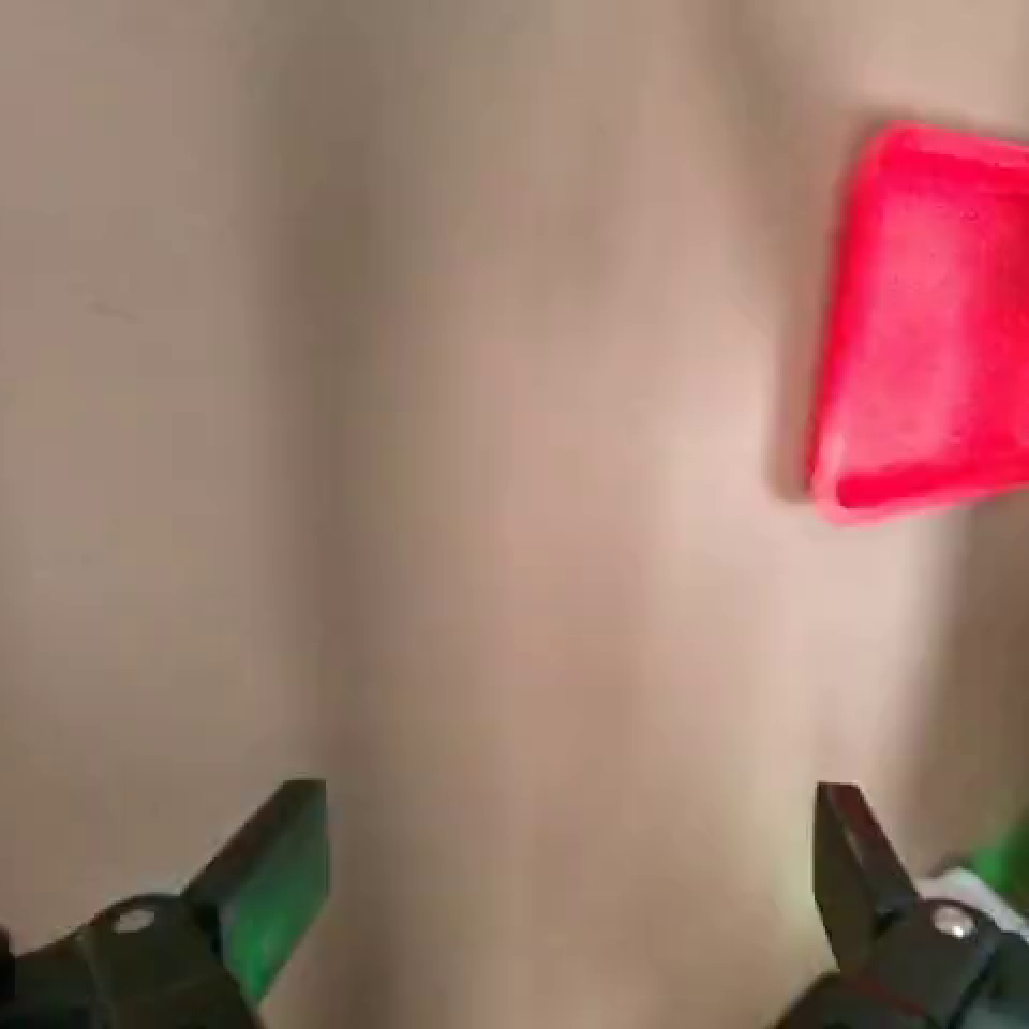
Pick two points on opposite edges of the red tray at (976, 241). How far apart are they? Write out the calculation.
Physical size: about 26.3 cm
Opposite edges: (933, 503), (993, 142)
Size in the image = sqrt((993 - 933)^2 + (503 - 142)^2) = 366 px
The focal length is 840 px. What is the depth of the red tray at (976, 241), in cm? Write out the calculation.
Depth = focal length * physical size / size in the image = 840 * 26.3 / 366 = 60.4 cm
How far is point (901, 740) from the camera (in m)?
0.80
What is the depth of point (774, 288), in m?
0.53
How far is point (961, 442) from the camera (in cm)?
70.4
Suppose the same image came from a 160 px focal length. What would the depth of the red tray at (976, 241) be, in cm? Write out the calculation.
Depth = focal length * physical size / size in the image = 160 * 26.3 / 366 = 11.5 cm
